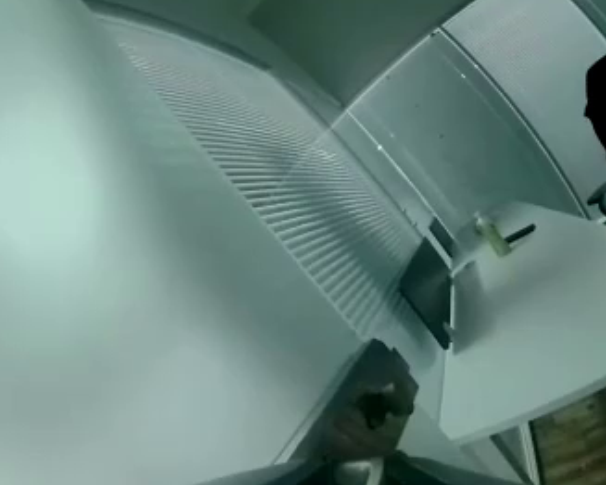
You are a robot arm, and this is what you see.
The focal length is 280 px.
What distance is the spot at x=536, y=232 from the camera at? Measure in cm. Tell me briefly.
Answer:
Approximately 88.4 cm.
More than 60 cm between the camera and the spot at x=425, y=267? Return a boolean.
Answer:
True
Camera-to-spot at x=477, y=124 range? Measure in cm. Tell me briefly.
Answer:
206.2 cm, roughly.
I'm checking: the spot at x=414, y=147 further than 500 cm from the camera? Return a boolean.
Answer:
False
Depth to the spot at x=110, y=426, please. Measure in cm. Tell me briefly.
Answer:
Roughly 17.8 cm from the viewpoint.
Give the 3D distance separating the spot at x=414, y=147 and the spot at x=110, y=426. Measure in cm. Tell me briefly.
Answer:
Looks like 262.8 cm.
